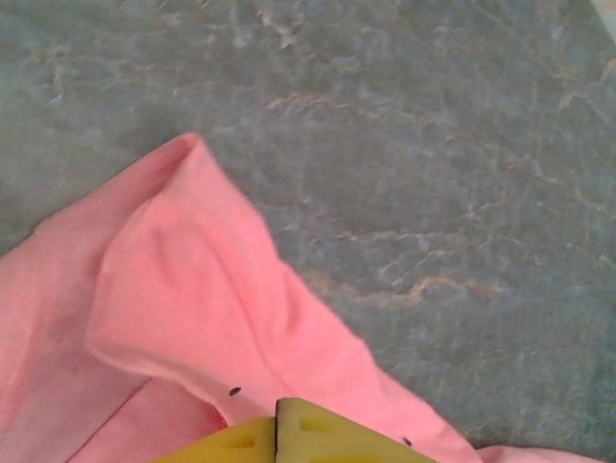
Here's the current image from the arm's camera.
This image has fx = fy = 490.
Which of these two is further from the camera: the point at (586, 85), the point at (153, 30)?
a: the point at (586, 85)
b: the point at (153, 30)
Answer:
a
Guess how far the point at (309, 362) is from the lens.
a: 0.43 meters
b: 0.25 meters
Answer:
b
depth from camera for the point at (265, 427)
a: 0.20 meters
b: 0.13 meters
c: 0.31 meters
d: 0.08 meters
Answer:
d
depth of the point at (211, 114)
a: 0.32 meters
b: 0.22 meters
Answer:
b
